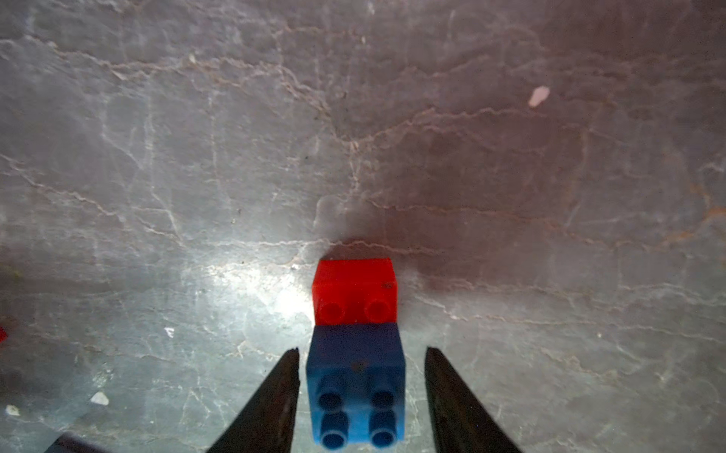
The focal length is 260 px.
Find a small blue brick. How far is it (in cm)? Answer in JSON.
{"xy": [356, 362], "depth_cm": 8.1}
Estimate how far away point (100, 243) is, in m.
0.108
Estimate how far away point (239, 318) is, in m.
0.119
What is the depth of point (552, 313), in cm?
12.0
